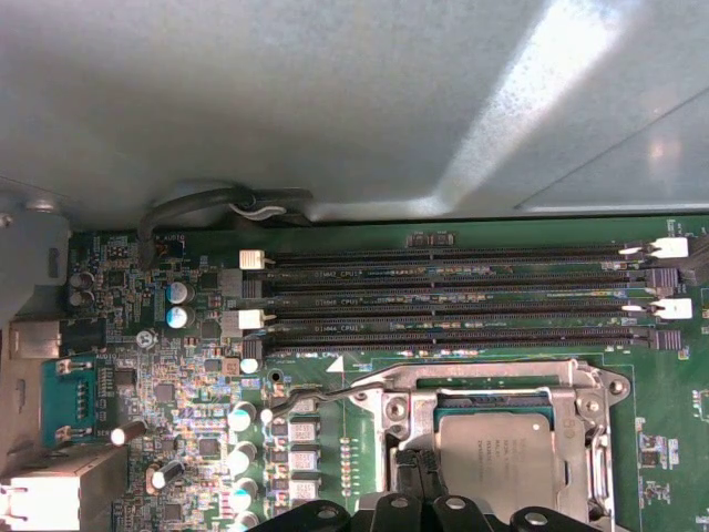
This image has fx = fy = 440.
[INFO] point (659, 173) or the green motherboard near (665, 454) in front: point (659, 173)
[INFO] the silvery cpu cover near (502, 378) depth value: 16.0 cm
[INFO] depth at point (112, 74): 6.3 cm
[INFO] point (365, 347) distance from lens: 16.4 cm
[INFO] point (217, 218) depth: 15.8 cm
